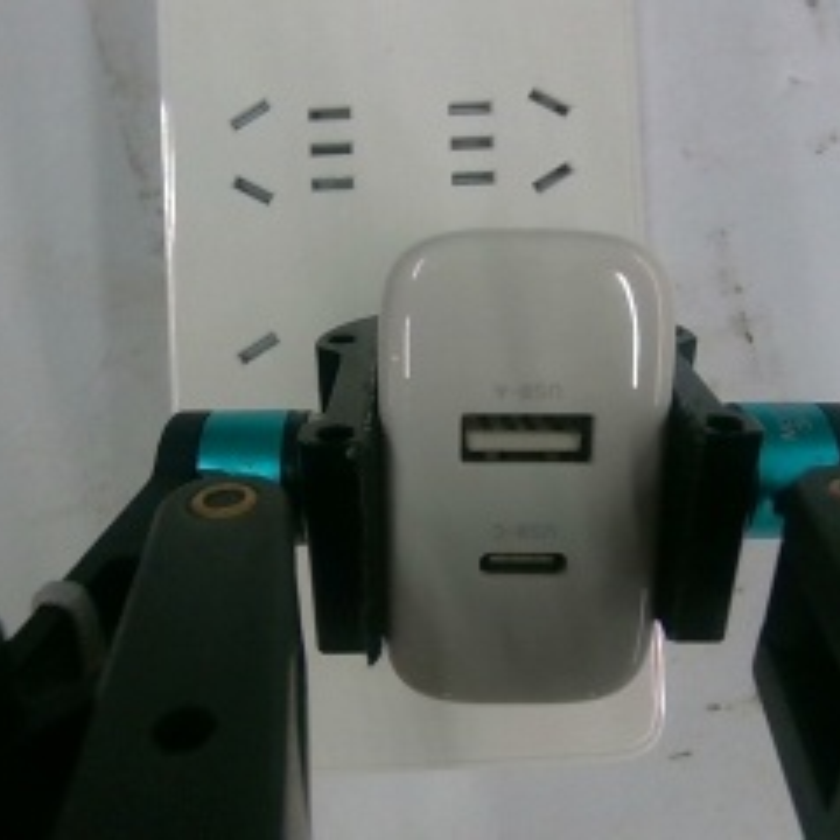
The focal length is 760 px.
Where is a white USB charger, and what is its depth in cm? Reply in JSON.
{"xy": [519, 460], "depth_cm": 9.2}
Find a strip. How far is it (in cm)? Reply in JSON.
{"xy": [397, 141], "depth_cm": 13.2}
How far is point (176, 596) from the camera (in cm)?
6.4
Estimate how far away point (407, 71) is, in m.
0.13
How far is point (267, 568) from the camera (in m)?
0.07
